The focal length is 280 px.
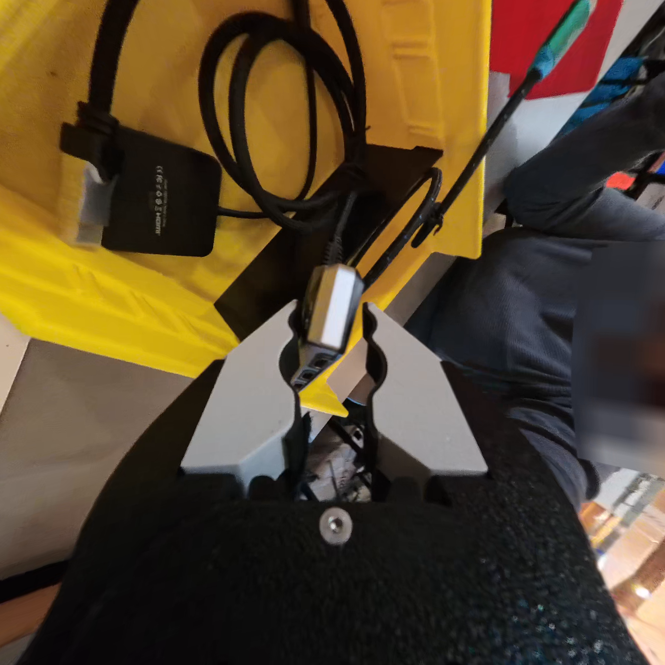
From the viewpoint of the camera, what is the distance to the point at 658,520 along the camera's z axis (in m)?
3.238

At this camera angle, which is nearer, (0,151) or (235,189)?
(0,151)

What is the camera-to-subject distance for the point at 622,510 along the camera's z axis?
337.2 centimetres

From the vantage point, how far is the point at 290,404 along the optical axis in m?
0.078

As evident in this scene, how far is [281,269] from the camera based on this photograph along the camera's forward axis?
0.664 ft

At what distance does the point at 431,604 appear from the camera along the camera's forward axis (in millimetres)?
41

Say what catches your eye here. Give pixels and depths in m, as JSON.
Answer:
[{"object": "silver plug", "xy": [91, 205], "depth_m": 0.125}, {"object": "black divider plate", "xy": [287, 259], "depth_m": 0.203}, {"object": "yellow bin", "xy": [108, 302], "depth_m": 0.116}, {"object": "switch", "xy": [325, 316], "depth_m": 0.115}]

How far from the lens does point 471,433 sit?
0.070 metres

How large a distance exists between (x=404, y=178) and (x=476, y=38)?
69 millimetres

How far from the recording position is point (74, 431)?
0.210 metres

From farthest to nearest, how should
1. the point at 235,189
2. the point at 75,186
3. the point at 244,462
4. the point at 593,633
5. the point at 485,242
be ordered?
the point at 485,242 → the point at 235,189 → the point at 75,186 → the point at 244,462 → the point at 593,633

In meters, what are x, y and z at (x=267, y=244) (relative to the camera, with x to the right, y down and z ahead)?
(-0.052, -0.071, 0.226)

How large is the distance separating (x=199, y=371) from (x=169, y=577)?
9.4 cm

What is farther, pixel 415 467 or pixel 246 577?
pixel 415 467

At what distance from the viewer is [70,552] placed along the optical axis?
0.275 meters

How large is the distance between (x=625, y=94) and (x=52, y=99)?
2975 millimetres

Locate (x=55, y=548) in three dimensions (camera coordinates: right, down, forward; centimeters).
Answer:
(-25.7, 20.0, 25.9)

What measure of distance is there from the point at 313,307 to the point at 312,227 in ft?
0.275
